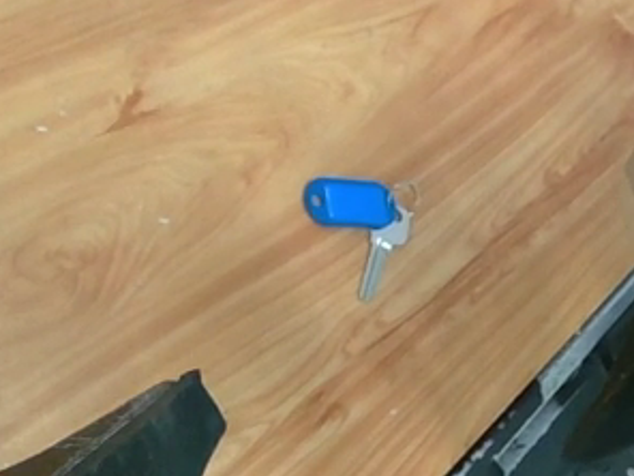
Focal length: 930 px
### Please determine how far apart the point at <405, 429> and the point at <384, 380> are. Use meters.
The distance is about 0.024m.

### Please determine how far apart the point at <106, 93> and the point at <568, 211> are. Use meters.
The distance is about 0.266m.

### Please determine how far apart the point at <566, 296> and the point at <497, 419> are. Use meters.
The distance is about 0.088m.

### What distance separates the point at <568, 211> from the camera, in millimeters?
I'd say 511mm.

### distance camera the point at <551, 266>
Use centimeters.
The point at <551, 266> sits about 49.1cm away.

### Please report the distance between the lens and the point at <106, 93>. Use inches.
Close to 14.5in.

